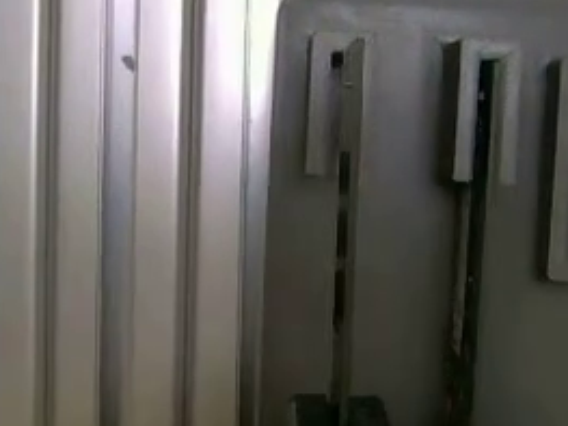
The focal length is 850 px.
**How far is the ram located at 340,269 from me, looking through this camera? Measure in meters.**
Approximately 0.233 meters.

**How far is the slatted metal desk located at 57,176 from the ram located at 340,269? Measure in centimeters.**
I'd say 8.4 centimeters.

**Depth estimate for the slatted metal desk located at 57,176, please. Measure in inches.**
Estimated at 9.4 inches.

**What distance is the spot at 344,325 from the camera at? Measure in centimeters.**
Somewhere near 23.5 centimeters.

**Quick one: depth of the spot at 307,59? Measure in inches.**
I'd say 8.7 inches.

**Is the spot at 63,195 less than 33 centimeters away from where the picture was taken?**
Yes.

